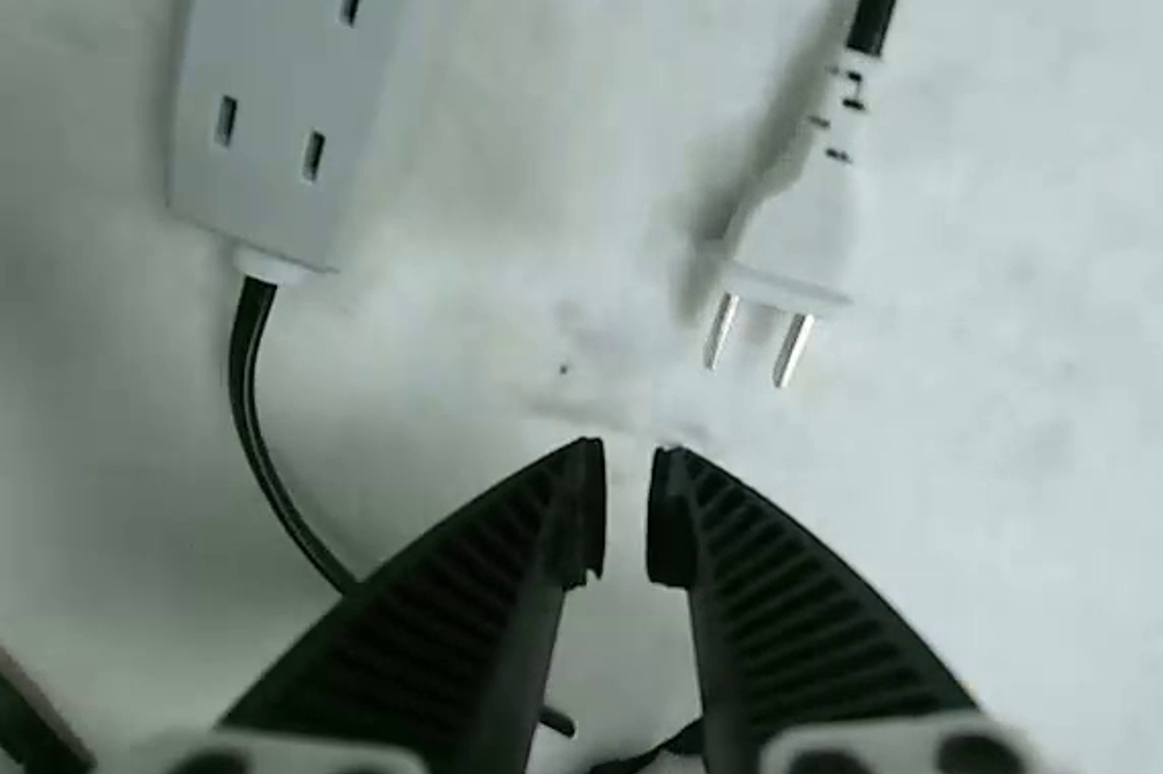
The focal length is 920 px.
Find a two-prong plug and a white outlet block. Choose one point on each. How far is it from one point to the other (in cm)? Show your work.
Two-prong plug: pixel (793, 255), depth ≈ 14.8 cm
White outlet block: pixel (288, 60), depth ≈ 13.0 cm
Difference in the image plane ≈ 7.8 cm
Depth difference = 14.8 - 13.0 = 1.8 cm
Total distance = √(difference in the image plane² + depth difference²) = √(7.8² + 1.8²) = 8.0 cm
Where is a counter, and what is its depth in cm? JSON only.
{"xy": [1141, 479], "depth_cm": 17.3}
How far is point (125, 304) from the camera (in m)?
0.162
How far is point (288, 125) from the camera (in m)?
0.135
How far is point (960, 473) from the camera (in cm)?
17.4
